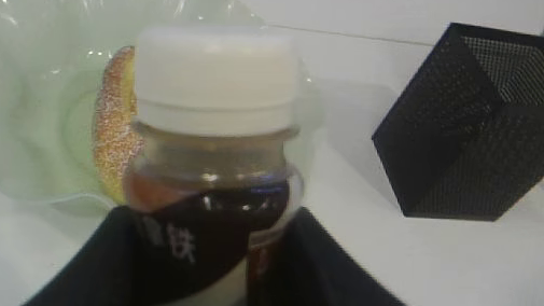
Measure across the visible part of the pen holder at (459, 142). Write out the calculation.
Real span ≈ 12.7 cm
Edges: (458, 24), (458, 218)
Span in the image = 218 - 24 = 194 px
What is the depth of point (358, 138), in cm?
39.7
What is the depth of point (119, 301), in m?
0.094
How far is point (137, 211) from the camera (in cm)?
10.2
